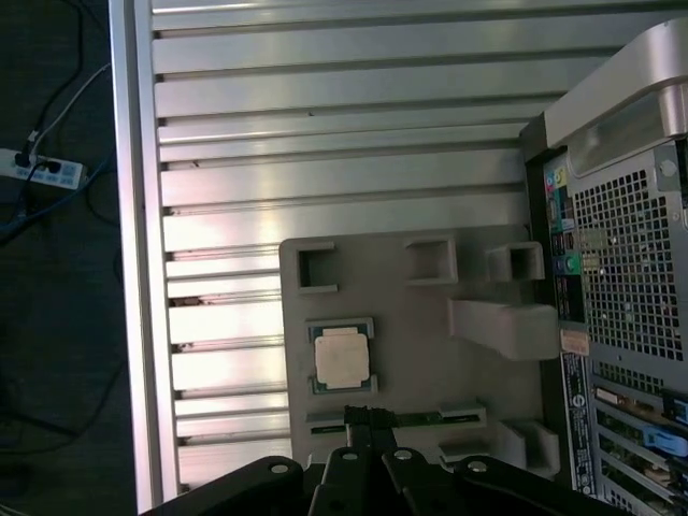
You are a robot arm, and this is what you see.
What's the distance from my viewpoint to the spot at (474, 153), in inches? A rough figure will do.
Approximately 15 in.
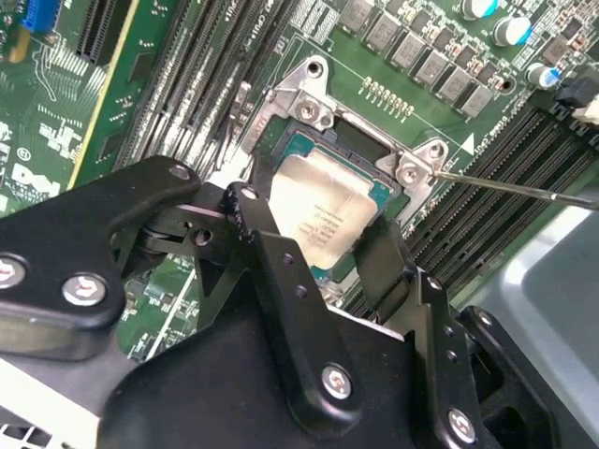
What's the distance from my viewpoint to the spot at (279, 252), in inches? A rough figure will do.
Approximately 3 in.
